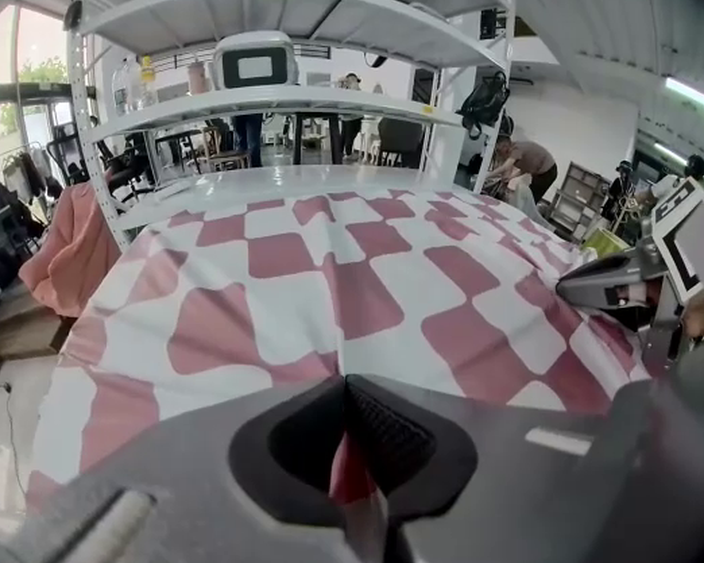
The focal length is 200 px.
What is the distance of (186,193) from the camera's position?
764 millimetres

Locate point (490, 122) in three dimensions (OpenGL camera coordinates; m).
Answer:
(0.852, 0.964, -0.921)

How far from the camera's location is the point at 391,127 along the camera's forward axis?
6.118ft

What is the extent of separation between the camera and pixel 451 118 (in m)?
0.838

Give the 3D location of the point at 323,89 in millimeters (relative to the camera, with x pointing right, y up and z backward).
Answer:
(-101, 716, -588)

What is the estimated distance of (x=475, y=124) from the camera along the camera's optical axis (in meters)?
0.884

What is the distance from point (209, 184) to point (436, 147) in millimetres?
1758

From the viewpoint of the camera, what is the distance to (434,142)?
1.516 meters

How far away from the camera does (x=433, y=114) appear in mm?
794

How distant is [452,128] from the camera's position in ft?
4.604

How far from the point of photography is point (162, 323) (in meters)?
0.209

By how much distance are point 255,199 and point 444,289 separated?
74.5 centimetres

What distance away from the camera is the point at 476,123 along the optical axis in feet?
2.899

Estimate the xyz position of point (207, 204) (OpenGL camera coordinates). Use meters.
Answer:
(-0.562, 0.301, -0.661)
